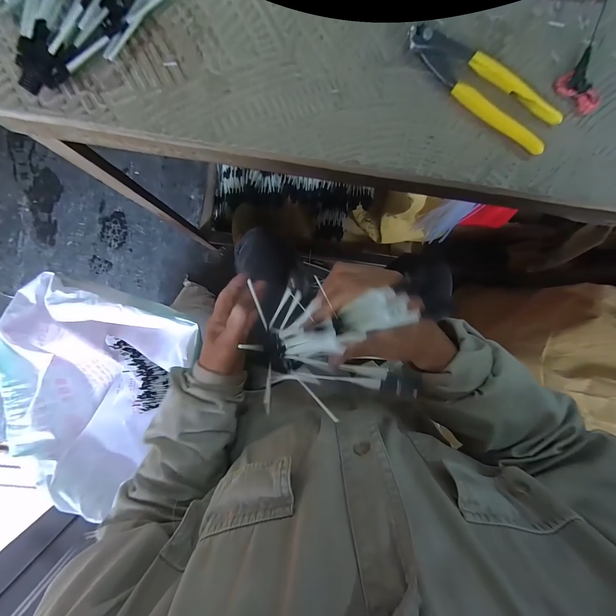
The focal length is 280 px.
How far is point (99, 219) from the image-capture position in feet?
3.37

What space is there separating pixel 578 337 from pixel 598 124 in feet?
1.56

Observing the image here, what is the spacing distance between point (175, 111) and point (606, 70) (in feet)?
1.43

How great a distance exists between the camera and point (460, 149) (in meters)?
0.27

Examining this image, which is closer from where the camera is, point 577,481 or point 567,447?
point 577,481

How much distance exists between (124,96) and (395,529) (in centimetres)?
38.7

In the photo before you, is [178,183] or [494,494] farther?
[178,183]

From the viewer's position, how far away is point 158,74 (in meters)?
0.25

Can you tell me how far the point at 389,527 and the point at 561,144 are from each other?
383mm

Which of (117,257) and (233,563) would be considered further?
(117,257)

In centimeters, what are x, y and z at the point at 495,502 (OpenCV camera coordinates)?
(12.5, 12.9, 18.4)

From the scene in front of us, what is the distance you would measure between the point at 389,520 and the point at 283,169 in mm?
323

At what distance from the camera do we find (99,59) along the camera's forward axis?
244 millimetres

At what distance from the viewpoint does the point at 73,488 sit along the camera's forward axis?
42.4 cm

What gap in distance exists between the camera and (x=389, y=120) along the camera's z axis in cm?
26.8

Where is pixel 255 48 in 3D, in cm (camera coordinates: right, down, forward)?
(-4.8, -24.1, 25.8)

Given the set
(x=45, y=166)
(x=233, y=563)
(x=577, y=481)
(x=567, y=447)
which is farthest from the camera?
(x=45, y=166)

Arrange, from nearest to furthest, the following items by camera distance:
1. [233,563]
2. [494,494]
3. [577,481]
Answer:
[233,563] → [494,494] → [577,481]

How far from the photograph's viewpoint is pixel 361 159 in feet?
0.87

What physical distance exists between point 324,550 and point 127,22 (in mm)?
419

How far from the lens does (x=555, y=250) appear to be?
916 mm

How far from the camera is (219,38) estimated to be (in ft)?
0.83

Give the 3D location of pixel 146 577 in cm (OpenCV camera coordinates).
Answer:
(-10.3, 17.2, 17.7)
